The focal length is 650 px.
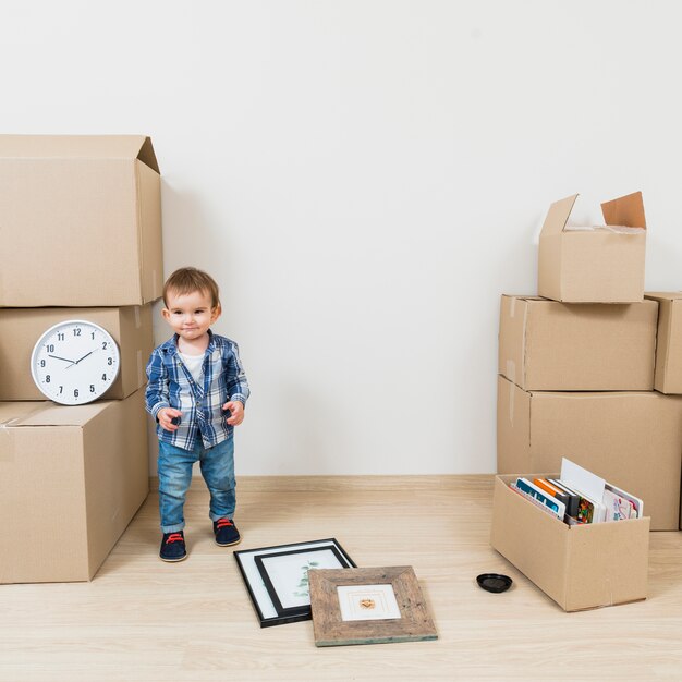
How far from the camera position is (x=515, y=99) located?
192 cm

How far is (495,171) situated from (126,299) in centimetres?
111

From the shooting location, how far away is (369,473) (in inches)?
80.3

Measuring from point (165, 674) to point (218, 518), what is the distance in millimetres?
576

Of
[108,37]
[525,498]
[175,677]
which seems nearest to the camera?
[175,677]

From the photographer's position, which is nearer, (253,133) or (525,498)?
(525,498)

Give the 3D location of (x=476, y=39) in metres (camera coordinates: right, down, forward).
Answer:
(0.39, -0.87, 1.89)

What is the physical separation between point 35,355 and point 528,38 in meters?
1.61

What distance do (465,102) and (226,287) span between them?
89 cm

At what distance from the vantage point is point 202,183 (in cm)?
190

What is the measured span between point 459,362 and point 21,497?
4.10 ft

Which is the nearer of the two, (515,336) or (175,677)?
(175,677)

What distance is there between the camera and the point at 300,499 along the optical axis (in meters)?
1.96

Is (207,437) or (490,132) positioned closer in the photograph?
(207,437)

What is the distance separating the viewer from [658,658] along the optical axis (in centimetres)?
119

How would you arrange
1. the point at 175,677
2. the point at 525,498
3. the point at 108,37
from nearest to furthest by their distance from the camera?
the point at 175,677 → the point at 525,498 → the point at 108,37

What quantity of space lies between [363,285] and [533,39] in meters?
0.87

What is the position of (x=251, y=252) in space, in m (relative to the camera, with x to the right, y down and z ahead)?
(-0.27, -0.26, 1.93)

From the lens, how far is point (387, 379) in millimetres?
2010

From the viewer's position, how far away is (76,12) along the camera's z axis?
1819mm

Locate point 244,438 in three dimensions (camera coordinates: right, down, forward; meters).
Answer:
(-0.30, 0.30, 2.01)

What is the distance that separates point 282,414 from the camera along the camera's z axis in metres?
2.01

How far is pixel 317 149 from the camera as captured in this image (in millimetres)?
1897
